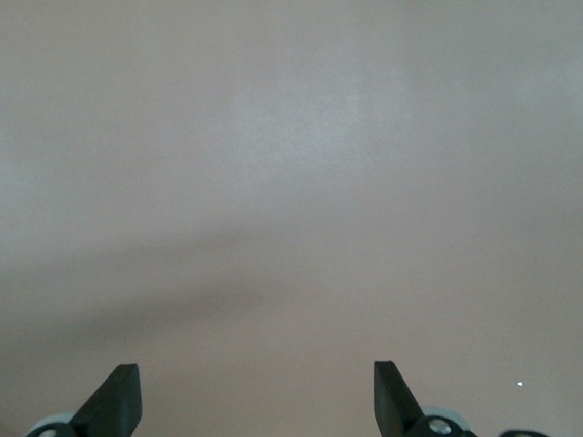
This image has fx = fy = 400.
Checking: how far is point 123,392 from my camera right now? roughly 131 mm
Next, the distance between point 162,350 and point 381,347. roughly 366 mm
How far from the camera would you say point 432,303 is? roughly 677 mm
